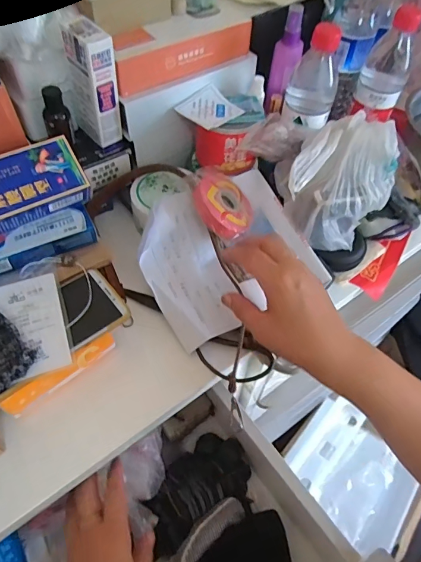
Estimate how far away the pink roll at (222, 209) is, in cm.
48.3
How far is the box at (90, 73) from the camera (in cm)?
44.9
